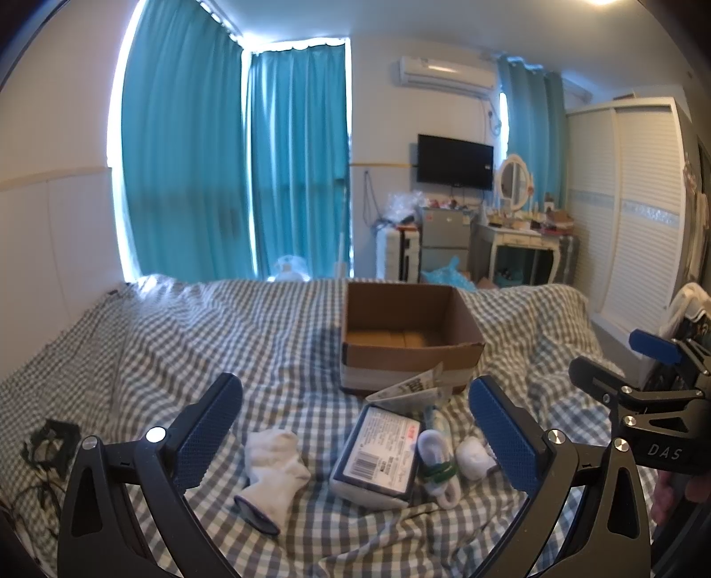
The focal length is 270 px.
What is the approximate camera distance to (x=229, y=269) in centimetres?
190.7

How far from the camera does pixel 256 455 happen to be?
25.3 centimetres

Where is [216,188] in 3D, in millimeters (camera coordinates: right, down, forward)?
(-943, -764, 1617)

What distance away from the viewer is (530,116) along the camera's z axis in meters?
1.738

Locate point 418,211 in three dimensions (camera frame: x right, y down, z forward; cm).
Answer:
(49.4, -66.1, 194.9)

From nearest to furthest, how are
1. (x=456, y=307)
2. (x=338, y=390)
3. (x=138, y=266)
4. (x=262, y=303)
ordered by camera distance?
1. (x=338, y=390)
2. (x=456, y=307)
3. (x=262, y=303)
4. (x=138, y=266)

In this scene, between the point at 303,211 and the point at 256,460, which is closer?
the point at 256,460

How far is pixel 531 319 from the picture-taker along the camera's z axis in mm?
506

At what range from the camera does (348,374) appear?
1.268 ft

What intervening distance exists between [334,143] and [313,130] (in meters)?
0.225

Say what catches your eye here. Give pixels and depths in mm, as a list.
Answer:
- bed (177, 337): 435 mm

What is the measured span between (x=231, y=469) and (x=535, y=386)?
0.477 m

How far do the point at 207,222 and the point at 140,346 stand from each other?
4.794ft

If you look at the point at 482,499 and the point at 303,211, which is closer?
the point at 482,499

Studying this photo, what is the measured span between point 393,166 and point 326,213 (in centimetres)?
70.7

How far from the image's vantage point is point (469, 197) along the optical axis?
7.043 feet

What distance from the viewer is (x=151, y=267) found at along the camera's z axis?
3.425ft

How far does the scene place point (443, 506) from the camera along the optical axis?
0.226 metres
